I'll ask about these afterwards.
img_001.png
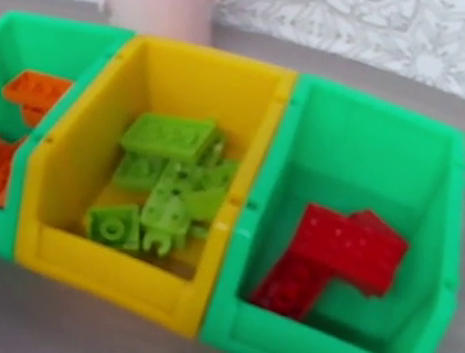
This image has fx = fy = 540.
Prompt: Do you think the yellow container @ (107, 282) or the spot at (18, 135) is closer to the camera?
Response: The yellow container @ (107, 282).

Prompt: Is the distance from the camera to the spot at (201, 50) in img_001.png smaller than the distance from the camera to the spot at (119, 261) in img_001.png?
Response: Nope.

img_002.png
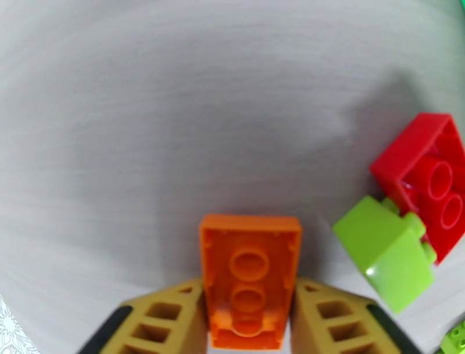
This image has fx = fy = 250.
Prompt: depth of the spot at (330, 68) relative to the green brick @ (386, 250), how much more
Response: ~21mm.

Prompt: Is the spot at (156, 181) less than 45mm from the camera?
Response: Nope.

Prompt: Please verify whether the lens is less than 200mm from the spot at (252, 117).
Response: Yep.

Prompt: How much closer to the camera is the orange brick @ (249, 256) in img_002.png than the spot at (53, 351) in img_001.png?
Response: 221mm.

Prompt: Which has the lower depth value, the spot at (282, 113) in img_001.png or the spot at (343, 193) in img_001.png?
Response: The spot at (282, 113) in img_001.png.

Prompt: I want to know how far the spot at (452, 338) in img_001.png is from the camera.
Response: ~319mm.

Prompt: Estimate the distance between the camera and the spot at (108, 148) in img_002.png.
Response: ~84mm.

